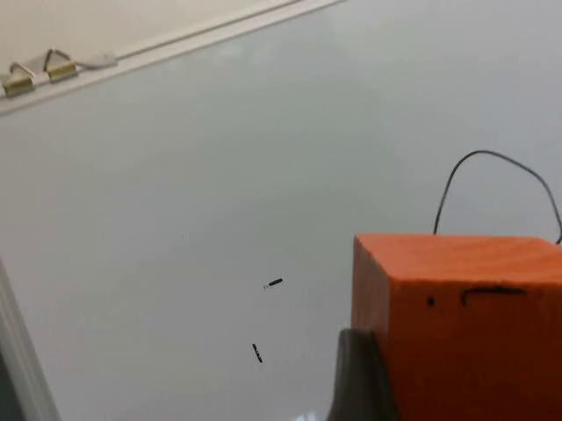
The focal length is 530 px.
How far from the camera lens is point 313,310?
0.351 meters

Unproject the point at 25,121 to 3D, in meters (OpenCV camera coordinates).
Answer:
(-0.167, -0.068, 0.353)

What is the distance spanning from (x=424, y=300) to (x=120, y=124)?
307 mm

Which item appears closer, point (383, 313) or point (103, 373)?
point (383, 313)

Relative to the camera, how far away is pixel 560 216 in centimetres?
37.9

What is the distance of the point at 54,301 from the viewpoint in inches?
13.19

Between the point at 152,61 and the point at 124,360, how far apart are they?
200 mm

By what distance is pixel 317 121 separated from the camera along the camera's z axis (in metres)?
0.373

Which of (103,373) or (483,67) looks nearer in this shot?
(103,373)

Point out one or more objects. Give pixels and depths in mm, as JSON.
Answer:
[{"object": "orange cube", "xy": [461, 324], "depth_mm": 92}]

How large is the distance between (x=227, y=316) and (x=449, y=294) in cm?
26.4

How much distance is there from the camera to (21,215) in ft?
1.122

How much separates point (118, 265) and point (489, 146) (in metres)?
0.267

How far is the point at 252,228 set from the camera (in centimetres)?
35.5

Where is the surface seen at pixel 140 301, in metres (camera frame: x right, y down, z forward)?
(-0.089, 0.048, 0.340)

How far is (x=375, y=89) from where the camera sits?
1.250 ft

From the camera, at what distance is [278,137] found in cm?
36.8

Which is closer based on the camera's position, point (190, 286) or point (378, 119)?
point (190, 286)
